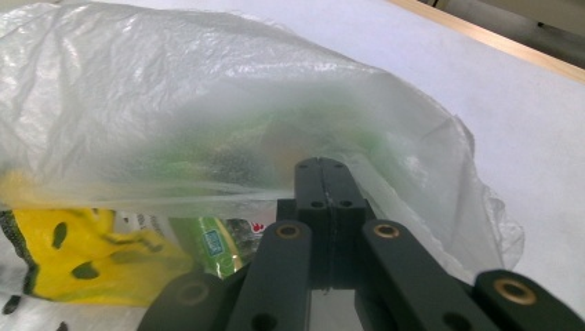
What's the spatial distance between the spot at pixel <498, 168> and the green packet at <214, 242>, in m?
0.202 m
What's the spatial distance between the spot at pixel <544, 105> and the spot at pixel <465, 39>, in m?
0.093 m
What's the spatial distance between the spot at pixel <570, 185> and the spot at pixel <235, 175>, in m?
0.233 m
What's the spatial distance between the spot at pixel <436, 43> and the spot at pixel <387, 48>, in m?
0.052 m
